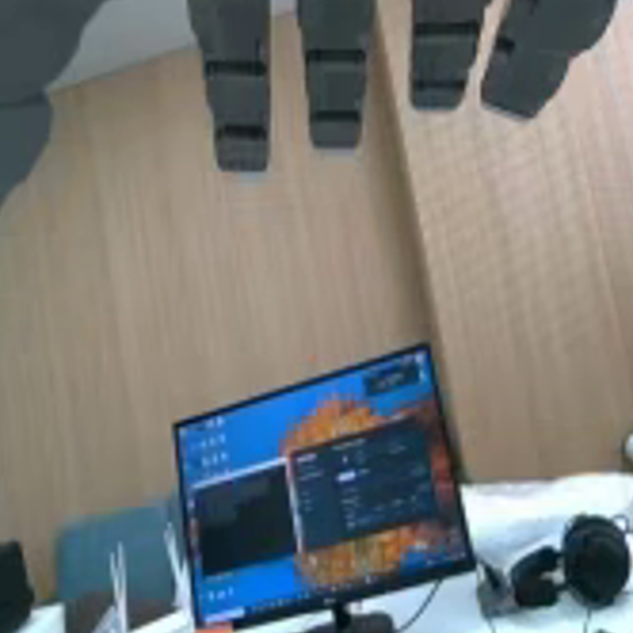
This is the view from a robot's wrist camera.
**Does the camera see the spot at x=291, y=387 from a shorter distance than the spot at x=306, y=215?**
yes

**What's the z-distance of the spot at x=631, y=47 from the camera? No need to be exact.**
2.8 meters

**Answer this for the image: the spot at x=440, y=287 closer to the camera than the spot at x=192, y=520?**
no

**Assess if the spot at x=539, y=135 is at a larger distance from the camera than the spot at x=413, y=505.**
yes

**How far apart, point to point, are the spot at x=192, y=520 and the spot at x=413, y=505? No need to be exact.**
0.4 meters

